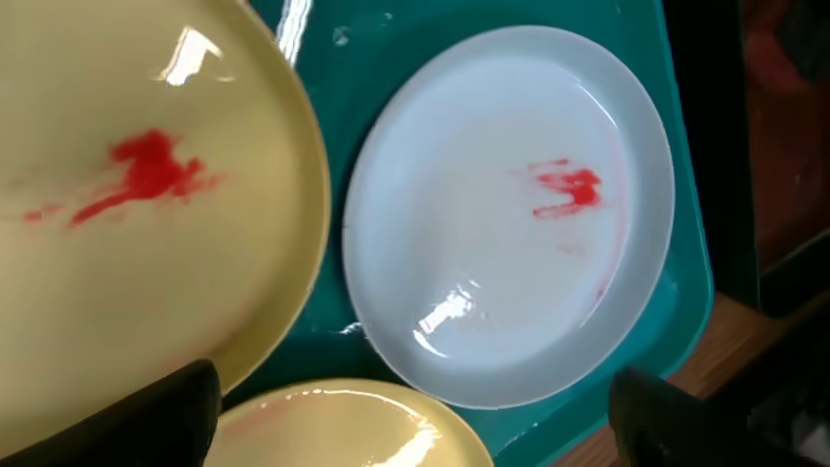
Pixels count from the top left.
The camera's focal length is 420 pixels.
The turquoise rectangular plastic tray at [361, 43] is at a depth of 0.179 m.
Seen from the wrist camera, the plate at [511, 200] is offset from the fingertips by 0.050 m to the right.
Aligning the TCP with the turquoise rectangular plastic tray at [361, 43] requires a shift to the left.
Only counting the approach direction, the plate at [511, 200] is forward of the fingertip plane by 0.135 m.
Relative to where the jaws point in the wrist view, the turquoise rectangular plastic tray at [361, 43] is 0.067 m up.
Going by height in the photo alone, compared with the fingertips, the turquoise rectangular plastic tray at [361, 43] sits higher.
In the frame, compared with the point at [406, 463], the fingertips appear higher.
